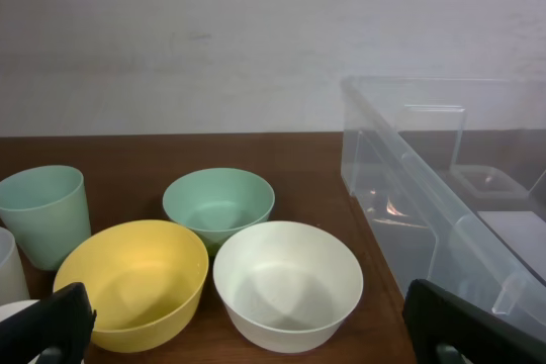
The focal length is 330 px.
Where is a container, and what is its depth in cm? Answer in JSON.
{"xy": [456, 143], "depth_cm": 47.4}
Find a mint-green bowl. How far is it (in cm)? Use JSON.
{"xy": [220, 198], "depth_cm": 41.6}
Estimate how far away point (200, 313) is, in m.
0.29
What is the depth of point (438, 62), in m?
0.58
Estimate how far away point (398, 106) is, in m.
0.45
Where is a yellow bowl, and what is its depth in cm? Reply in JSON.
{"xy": [140, 263], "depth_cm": 32.2}
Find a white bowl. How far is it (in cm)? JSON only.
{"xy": [287, 273], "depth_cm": 31.9}
